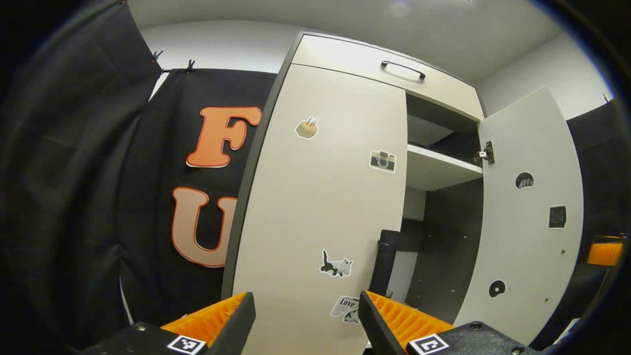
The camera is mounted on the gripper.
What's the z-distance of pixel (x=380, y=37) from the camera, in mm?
1495
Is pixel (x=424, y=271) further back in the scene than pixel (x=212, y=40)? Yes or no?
No
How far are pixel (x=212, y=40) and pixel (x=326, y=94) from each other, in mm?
1551
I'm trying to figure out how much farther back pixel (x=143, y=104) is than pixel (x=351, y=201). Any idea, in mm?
345
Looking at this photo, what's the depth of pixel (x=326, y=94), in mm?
402
